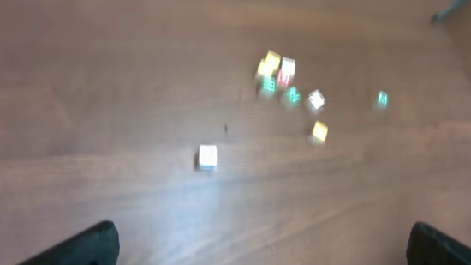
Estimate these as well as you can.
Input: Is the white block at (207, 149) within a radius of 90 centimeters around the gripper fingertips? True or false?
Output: true
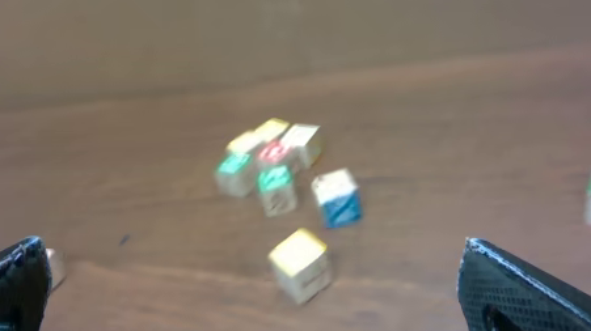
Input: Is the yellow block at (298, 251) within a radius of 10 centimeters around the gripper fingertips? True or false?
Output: false
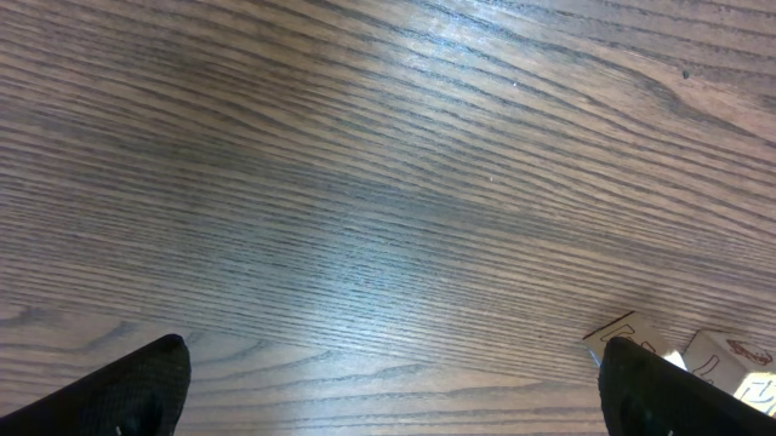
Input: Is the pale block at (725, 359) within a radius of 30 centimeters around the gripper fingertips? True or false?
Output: true
